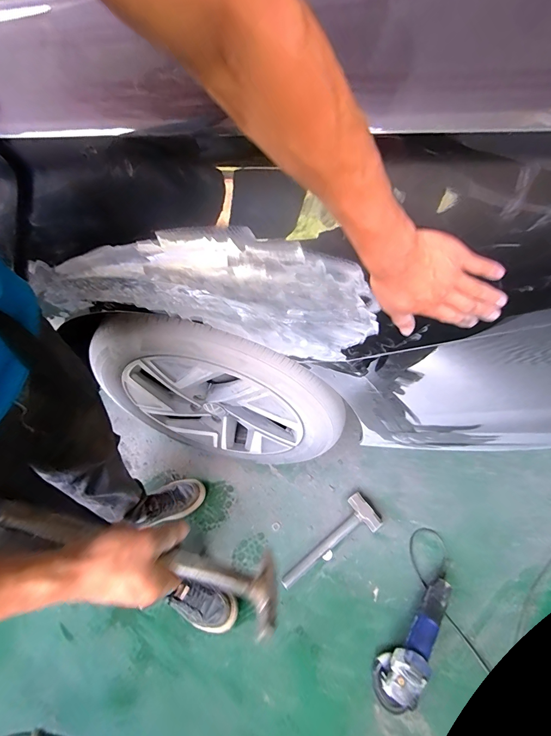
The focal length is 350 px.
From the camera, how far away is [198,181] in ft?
1.300

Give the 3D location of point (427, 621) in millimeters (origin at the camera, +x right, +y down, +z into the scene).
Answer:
(352, 586, 799)

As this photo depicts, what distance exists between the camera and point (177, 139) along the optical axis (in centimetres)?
37.2

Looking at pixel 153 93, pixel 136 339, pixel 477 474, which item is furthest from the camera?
pixel 477 474

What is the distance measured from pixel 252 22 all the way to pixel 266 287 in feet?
0.907

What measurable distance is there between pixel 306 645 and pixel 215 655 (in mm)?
226

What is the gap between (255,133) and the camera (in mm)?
279

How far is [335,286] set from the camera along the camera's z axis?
449mm

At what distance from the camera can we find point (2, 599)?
10.44 inches

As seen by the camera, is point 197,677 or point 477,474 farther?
point 477,474

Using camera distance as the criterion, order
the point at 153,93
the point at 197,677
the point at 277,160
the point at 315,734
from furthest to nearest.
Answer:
the point at 197,677 > the point at 315,734 > the point at 153,93 > the point at 277,160

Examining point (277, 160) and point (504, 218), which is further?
point (504, 218)

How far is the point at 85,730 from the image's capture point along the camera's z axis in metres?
0.783

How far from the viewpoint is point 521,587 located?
89.1 centimetres

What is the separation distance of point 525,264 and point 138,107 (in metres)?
0.464

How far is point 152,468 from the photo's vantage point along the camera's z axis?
1156 millimetres

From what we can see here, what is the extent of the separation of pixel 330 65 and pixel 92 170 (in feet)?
1.035

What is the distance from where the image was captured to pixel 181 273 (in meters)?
0.473

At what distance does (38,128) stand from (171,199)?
0.164 meters

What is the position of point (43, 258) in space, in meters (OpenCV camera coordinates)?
(-0.351, -0.165, 0.524)

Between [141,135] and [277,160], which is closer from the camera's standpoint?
[277,160]

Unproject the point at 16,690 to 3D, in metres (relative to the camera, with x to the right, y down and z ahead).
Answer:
(-0.636, 0.789, 0.847)

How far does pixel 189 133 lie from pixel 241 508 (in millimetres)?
969
